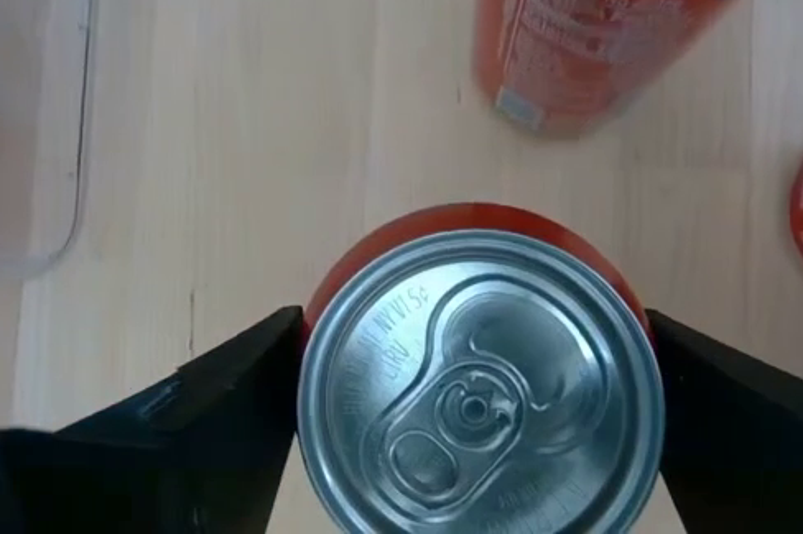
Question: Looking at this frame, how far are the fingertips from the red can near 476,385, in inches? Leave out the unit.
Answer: 1

